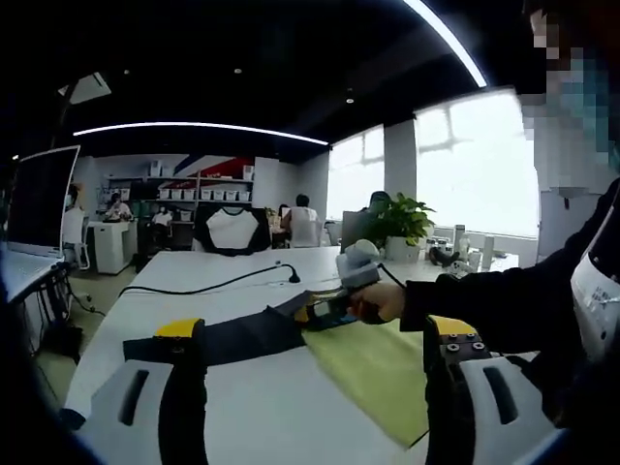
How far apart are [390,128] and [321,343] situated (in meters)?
3.46

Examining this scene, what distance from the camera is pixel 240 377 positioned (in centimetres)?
20.6

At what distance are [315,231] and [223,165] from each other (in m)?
3.50

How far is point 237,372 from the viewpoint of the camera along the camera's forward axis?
8.46 inches

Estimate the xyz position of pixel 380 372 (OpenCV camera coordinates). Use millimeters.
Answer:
(90, 202, 228)

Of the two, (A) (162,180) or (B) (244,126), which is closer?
(B) (244,126)

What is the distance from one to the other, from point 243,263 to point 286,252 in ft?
1.15

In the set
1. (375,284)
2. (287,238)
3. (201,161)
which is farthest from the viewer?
(201,161)

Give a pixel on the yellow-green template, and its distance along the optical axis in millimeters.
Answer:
(372,373), 227 millimeters

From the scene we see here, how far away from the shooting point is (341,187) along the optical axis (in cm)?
422.4

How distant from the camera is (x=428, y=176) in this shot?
2468 millimetres

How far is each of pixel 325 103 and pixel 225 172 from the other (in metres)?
3.27

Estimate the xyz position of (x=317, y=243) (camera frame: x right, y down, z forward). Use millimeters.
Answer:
(8, 201, 3049)

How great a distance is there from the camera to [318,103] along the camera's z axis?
9.381 ft

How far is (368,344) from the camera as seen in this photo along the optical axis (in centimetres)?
30.2

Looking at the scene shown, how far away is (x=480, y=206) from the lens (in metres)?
1.84

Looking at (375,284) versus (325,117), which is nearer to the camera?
(375,284)

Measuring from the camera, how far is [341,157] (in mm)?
4247
